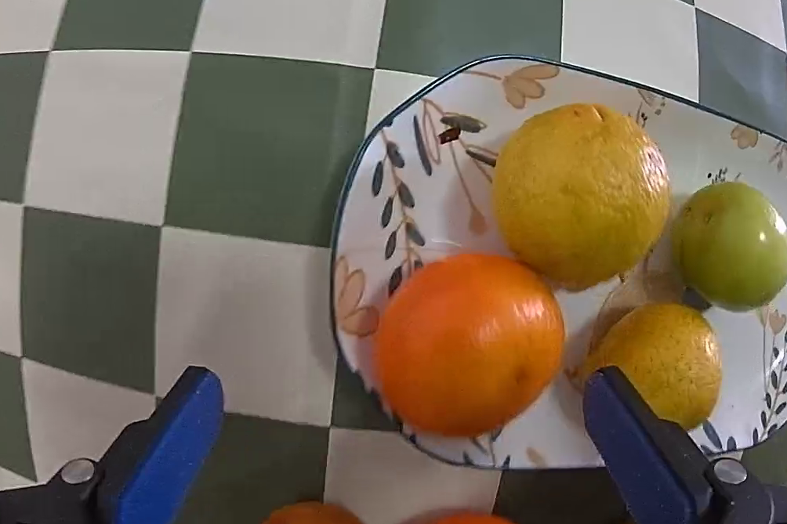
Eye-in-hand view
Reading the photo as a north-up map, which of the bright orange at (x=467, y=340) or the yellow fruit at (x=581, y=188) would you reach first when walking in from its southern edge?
the bright orange
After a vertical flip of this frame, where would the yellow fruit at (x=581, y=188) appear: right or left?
right
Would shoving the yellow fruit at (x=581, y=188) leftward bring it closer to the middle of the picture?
yes
